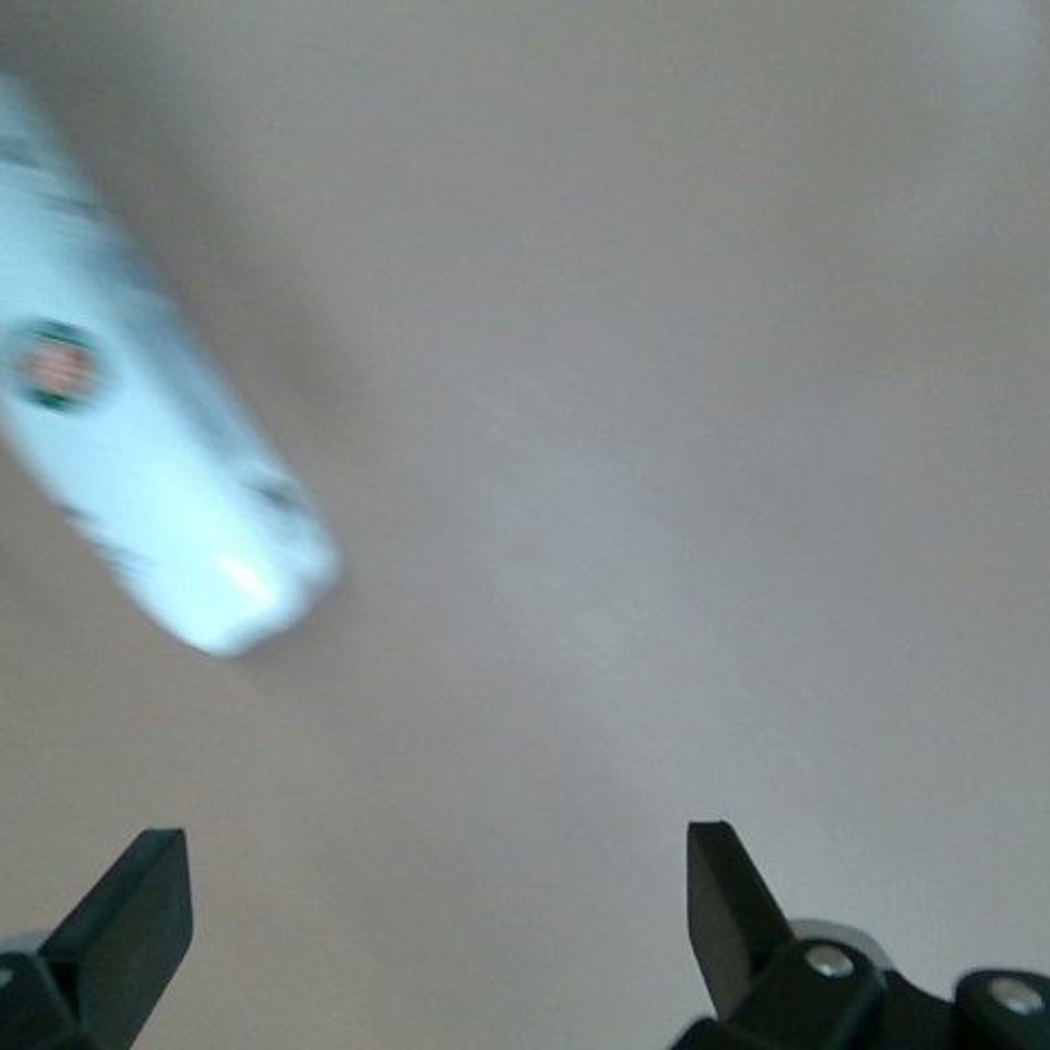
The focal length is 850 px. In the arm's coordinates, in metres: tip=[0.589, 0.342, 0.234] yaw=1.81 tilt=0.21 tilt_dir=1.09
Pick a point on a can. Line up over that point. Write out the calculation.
Can: at (75, 362)
Going straight down, the gripper lands at: (385, 535)
Offset right in the image ~ -0.099 m
Offset up in the image ~ 0.084 m
Image right, in the arm's axes = (cos(yaw), sin(yaw)) = (cos(1.81), sin(1.81)) = (-0.237, 0.972)
Image up, in the arm's axes = (-sin(yaw), cos(yaw)) = (-0.972, -0.237)
Move = offset right * image right + offset up * image up = -0.099 * (-0.237, 0.972) + 0.084 * (-0.972, -0.237) = (-0.058, -0.116) m
Goal = tip + move = (0.589, 0.342) + (-0.058, -0.116) = (0.531, 0.226) m
Length of the move = sqrt((-0.058)**2 + (-0.116)**2) = 0.130 m
Lined up before the move (within 0.02 m)? 0.130 >= 0.02, so no
